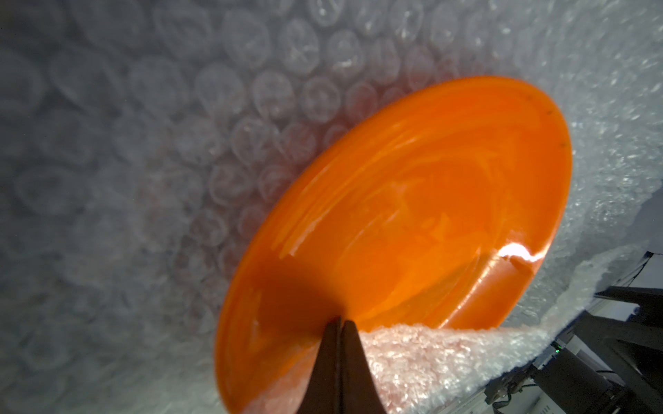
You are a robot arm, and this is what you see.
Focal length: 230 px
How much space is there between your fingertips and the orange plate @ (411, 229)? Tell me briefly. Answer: The distance from the fingertips to the orange plate @ (411, 229) is 2.0 in.
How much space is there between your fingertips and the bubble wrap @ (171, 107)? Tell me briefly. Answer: The distance from the fingertips to the bubble wrap @ (171, 107) is 3.6 in.
